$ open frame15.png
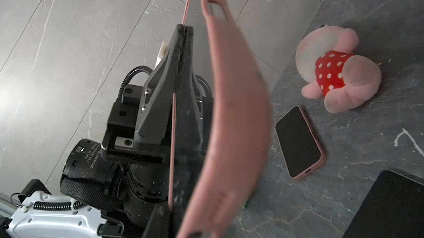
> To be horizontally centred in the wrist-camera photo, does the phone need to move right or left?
Left
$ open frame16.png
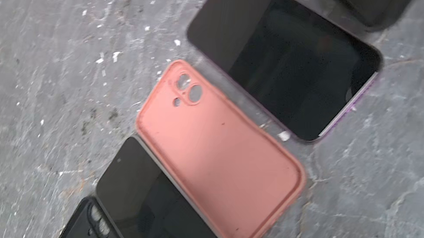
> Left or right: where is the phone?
Right
